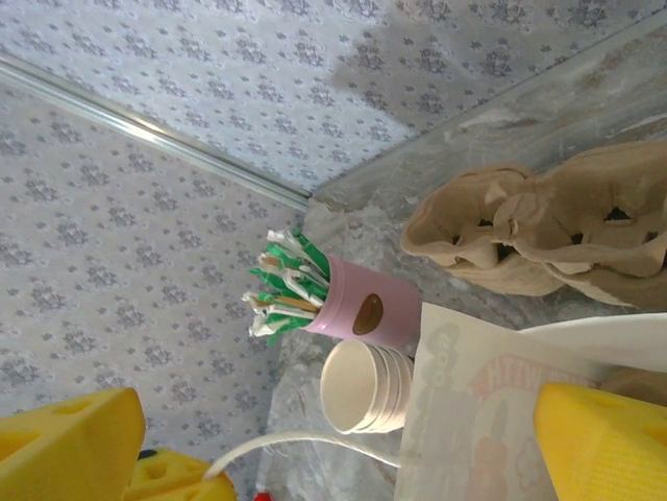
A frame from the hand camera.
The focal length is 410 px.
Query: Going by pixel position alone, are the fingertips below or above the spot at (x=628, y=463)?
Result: Above.
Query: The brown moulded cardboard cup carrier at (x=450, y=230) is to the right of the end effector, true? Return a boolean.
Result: True
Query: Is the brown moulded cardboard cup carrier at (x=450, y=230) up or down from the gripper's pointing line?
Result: Down.
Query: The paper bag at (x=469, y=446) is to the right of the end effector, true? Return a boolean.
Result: True
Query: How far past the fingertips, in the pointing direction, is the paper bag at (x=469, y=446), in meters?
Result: 0.084 meters.
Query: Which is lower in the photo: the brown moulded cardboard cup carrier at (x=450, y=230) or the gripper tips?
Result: The gripper tips.
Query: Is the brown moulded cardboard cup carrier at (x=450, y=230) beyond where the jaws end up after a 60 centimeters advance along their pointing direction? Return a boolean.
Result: False
